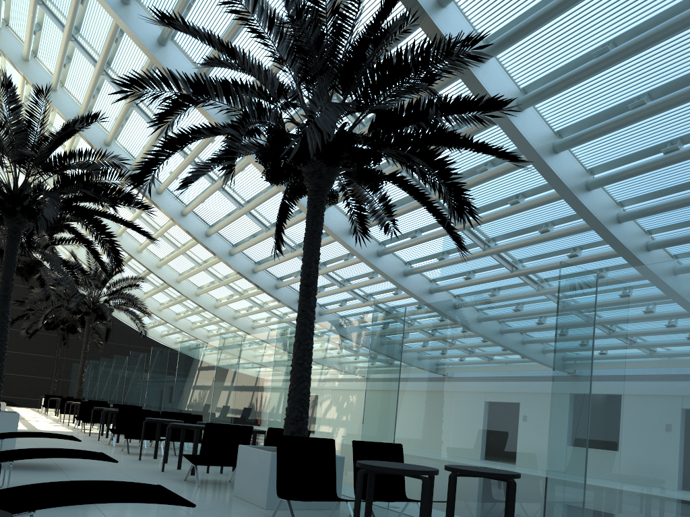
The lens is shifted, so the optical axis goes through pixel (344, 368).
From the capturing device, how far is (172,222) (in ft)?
63.8

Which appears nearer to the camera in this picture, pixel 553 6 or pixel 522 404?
pixel 522 404

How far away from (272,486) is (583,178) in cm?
729

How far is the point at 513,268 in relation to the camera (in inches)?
527

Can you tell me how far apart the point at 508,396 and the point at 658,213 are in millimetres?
5835

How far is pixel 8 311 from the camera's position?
1081 centimetres

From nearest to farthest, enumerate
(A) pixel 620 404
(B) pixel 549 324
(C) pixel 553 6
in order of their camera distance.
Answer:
(A) pixel 620 404 < (B) pixel 549 324 < (C) pixel 553 6

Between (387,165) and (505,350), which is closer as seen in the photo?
(505,350)

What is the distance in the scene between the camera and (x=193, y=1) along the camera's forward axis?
11.2 meters

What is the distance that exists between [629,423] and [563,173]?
5.99 meters

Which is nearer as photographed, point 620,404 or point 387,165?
point 620,404

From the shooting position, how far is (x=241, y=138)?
629 centimetres

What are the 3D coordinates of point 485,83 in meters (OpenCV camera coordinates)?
(2.07, -4.19, 8.64)

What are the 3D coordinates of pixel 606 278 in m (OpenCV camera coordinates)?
(2.35, -0.80, 5.28)

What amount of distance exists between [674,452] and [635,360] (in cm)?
82

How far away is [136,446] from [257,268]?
795 cm

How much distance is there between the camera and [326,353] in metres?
9.41

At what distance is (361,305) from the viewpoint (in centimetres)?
1873

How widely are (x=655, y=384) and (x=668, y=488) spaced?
83 cm

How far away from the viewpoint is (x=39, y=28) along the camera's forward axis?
49.7 feet

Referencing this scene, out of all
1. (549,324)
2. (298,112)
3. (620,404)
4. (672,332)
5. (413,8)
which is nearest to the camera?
(672,332)

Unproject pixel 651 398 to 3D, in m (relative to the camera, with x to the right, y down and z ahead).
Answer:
(2.50, 0.25, 4.78)

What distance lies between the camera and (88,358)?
34366mm
